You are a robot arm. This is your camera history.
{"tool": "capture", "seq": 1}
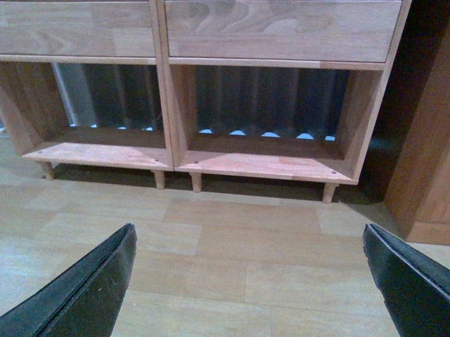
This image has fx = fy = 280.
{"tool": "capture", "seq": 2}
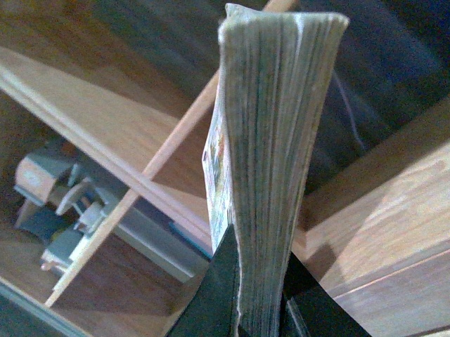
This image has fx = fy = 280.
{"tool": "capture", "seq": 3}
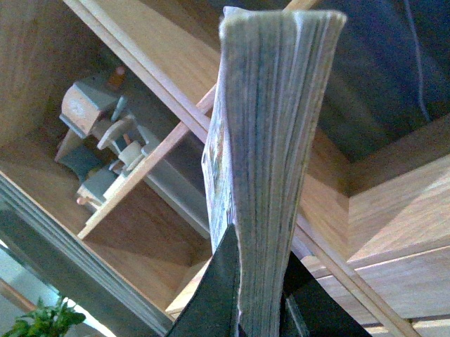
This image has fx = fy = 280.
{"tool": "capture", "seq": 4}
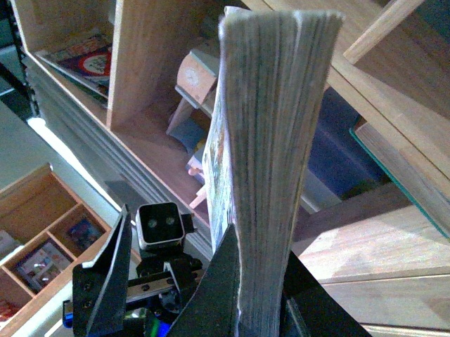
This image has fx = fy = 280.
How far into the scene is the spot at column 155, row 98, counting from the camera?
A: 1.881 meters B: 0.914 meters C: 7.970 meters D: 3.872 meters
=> B
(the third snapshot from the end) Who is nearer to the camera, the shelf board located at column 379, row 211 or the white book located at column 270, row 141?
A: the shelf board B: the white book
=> B
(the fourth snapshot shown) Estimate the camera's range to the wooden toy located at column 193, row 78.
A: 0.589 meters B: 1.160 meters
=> A
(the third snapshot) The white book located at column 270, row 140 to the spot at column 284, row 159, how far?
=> 0.005 meters
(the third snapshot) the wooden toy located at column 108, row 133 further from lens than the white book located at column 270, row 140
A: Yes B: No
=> A
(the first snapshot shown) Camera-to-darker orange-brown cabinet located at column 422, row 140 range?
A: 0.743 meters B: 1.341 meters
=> A
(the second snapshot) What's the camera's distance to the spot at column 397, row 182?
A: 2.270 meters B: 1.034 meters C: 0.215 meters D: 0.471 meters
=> D
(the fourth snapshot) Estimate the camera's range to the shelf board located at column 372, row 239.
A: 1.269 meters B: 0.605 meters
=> B
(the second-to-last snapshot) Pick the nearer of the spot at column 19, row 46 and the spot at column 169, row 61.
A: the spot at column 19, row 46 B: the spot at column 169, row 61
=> B
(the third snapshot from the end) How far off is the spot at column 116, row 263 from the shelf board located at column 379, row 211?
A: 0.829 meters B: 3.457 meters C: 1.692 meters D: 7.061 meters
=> A
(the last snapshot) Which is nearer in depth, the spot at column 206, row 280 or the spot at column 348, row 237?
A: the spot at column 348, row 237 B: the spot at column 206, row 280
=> B
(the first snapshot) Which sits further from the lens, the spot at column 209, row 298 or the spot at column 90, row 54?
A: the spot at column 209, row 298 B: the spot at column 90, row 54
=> B
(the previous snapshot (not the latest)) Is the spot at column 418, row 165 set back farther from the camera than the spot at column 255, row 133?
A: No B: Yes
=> B
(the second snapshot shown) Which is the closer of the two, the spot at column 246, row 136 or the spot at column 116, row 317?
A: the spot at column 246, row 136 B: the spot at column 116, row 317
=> A
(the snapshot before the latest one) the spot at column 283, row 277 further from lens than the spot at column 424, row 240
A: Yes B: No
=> B
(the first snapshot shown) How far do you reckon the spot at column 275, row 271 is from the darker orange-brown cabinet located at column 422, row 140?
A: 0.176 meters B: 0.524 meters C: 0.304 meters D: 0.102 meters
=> B
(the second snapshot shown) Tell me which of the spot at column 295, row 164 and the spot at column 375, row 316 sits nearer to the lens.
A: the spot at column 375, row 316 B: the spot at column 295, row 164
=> B
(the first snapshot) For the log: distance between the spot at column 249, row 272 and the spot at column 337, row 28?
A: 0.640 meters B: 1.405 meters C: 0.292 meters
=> A
